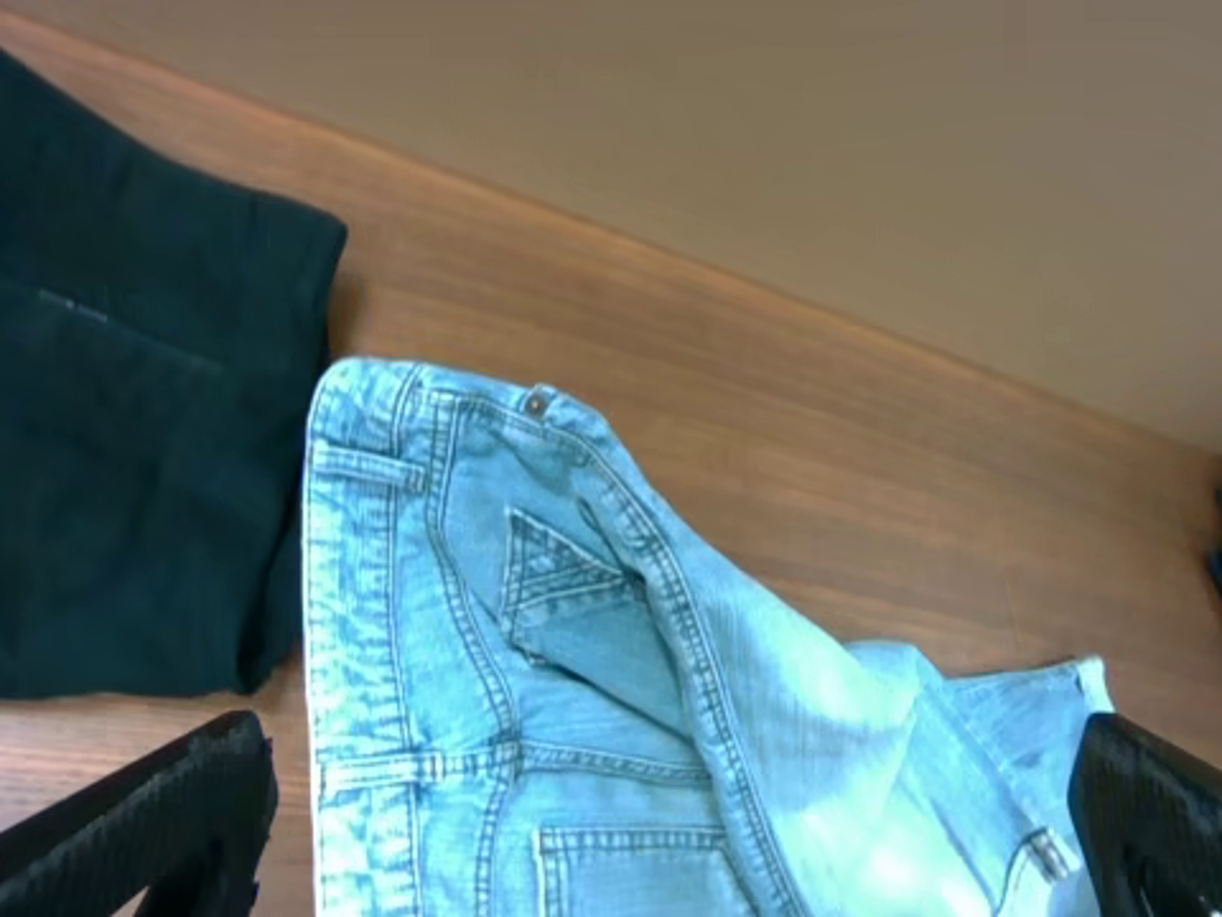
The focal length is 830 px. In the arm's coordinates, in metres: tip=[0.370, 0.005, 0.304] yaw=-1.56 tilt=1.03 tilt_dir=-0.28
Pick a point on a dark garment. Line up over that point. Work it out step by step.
Dark garment: pixel (98, 284)
Where the gripper would land: (346, 866)
Gap right in the picture ≈ -0.154 m
Gap up in the picture ≈ 0.224 m
Picture right, in the arm's axes = (cos(yaw), sin(yaw)) = (cos(-1.56), sin(-1.56)) = (0.011, -1.000)
Picture up, in the arm's axes = (-sin(yaw), cos(yaw)) = (1.000, 0.011)
Move = gap right * picture right + gap up * picture up = -0.154 * (0.011, -1.000) + 0.224 * (1.000, 0.011) = (0.222, 0.156) m
Target = tip + move = (0.370, 0.005) + (0.222, 0.156) = (0.592, 0.161) m
Length of the move = sqrt(0.222^2 + 0.156^2) = 0.271 m
Lined up already (within 0.02 m)? 0.271 >= 0.02, so no
